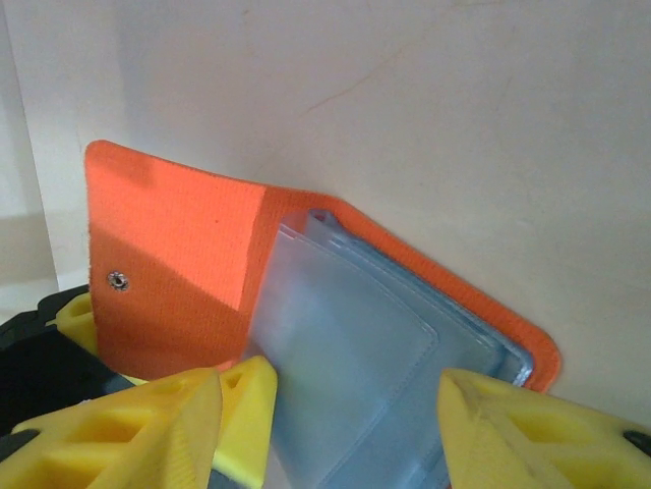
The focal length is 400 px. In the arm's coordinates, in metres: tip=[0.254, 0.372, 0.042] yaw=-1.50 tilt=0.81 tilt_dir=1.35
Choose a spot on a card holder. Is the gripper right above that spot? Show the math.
Card holder: at (358, 336)
Spot straight below the gripper: (386, 353)
Gap right in the picture ≈ -0.010 m
Gap up in the picture ≈ 0.002 m
Picture right, in the arm's axes = (cos(yaw), sin(yaw)) = (cos(-1.50), sin(-1.50)) = (0.071, -0.997)
Picture up, in the arm's axes = (-sin(yaw), cos(yaw)) = (0.997, 0.071)
Move = gap right × picture right + gap up × picture up = -0.010 × (0.071, -0.997) + 0.002 × (0.997, 0.071) = (0.001, 0.010) m
New position = tip + move = (0.254, 0.372) + (0.001, 0.010) = (0.255, 0.382) m
Length of the move = √(0.001² + 0.010²) = 0.010 m
Lined up (within 0.02 m)? 0.010 < 0.02, so yes
